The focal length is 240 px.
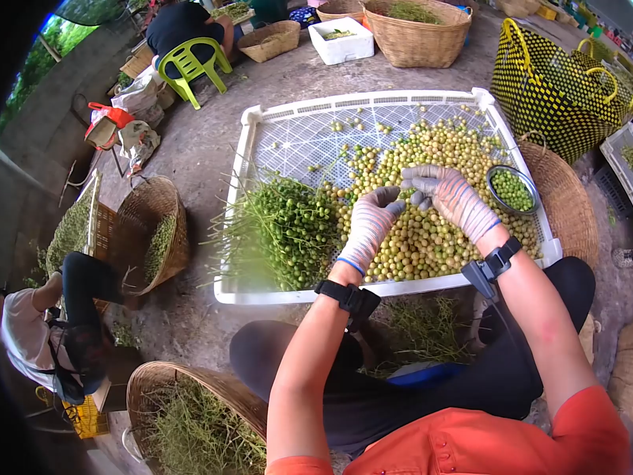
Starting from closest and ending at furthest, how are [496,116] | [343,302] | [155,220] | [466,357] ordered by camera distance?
[343,302] → [466,357] → [496,116] → [155,220]

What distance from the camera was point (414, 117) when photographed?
0.623 meters

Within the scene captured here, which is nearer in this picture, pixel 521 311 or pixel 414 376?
pixel 521 311

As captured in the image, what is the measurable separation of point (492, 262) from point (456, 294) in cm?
48.6

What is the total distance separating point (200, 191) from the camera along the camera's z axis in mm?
1090

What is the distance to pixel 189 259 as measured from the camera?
0.941 meters

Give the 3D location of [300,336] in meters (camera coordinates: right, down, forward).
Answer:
(-0.022, 0.124, 0.288)

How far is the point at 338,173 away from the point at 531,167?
31.29 inches

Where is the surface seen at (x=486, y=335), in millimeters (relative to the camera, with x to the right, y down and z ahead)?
(445, 268, 495)

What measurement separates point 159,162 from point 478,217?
169.5cm

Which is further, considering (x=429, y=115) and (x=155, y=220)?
(x=155, y=220)

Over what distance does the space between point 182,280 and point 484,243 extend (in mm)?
1057

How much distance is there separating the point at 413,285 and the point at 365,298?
14.1cm

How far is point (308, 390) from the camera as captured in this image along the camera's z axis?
24.8 centimetres

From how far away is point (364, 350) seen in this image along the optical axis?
24.21 inches

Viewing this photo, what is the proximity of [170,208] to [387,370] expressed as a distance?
1.175 m

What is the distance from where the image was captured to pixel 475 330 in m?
0.562

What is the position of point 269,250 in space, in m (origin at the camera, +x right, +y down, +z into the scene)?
(-0.089, 0.025, 0.459)

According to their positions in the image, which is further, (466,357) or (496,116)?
(496,116)

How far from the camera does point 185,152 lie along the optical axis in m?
1.273

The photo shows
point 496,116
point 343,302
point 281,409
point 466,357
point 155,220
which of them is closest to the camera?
point 281,409

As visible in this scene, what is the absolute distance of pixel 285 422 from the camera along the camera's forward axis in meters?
0.212

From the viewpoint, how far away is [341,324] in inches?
12.37
